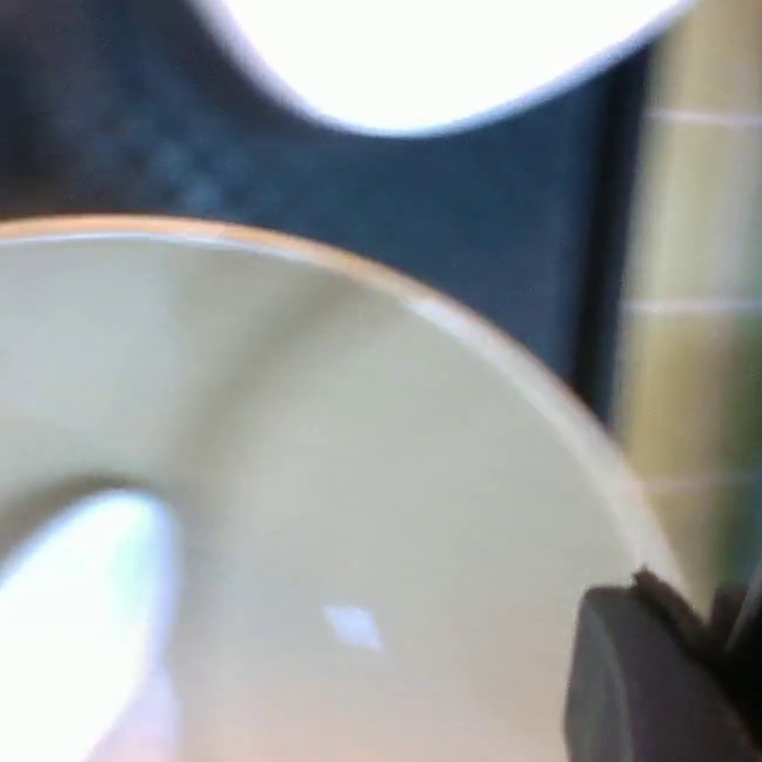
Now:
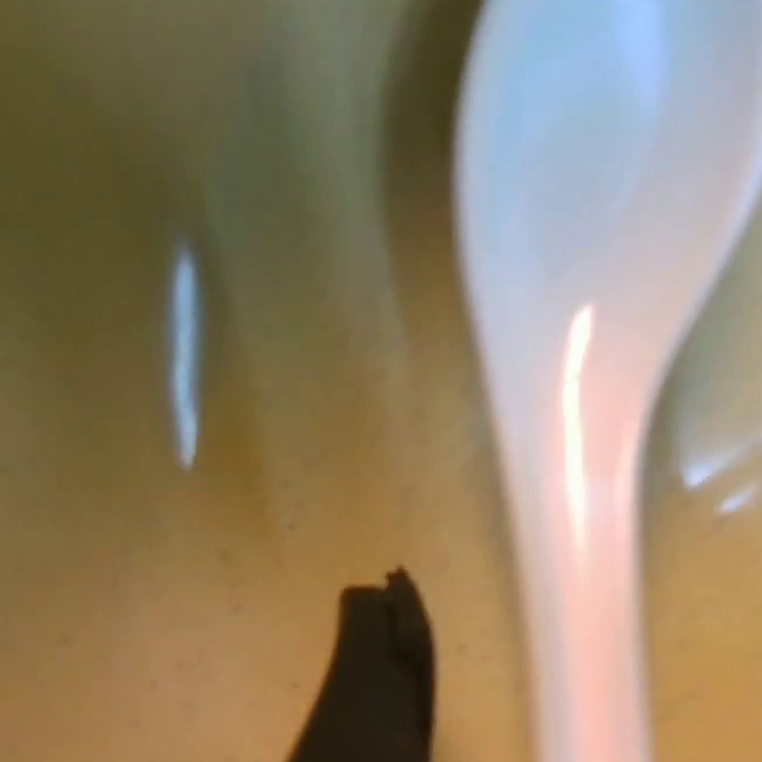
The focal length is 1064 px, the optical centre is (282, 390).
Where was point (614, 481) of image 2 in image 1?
out of view
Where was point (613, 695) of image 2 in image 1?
out of view
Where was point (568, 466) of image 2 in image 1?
out of view
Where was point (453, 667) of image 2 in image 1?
out of view
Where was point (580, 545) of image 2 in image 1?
out of view
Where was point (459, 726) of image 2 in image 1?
out of view
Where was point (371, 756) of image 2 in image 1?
on the gripper
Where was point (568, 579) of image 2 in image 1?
out of view
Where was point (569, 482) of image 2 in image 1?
out of view
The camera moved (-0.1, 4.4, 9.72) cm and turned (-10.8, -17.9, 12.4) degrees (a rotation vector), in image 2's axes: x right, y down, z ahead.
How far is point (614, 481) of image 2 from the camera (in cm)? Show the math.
Same point in image 1: out of view, so can't triangulate
Depth ≈ 15.9 cm
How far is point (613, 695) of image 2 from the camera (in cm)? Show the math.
Same point in image 1: out of view, so can't triangulate
Depth ≈ 16.6 cm
